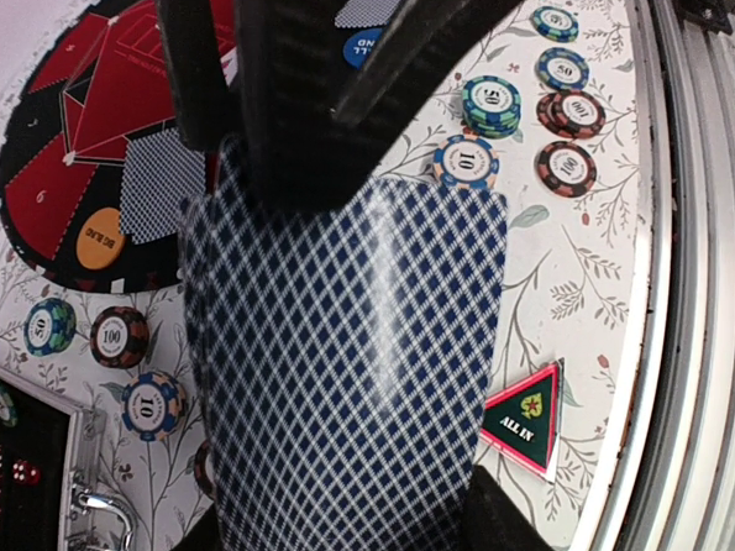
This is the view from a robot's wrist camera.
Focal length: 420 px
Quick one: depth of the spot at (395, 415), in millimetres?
About 70 mm.
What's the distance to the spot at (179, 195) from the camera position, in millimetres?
It's 266 mm away.
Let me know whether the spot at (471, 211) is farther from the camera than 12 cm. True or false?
false
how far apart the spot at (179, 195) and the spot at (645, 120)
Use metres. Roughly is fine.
They're about 0.35 m apart.
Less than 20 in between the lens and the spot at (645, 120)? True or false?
true
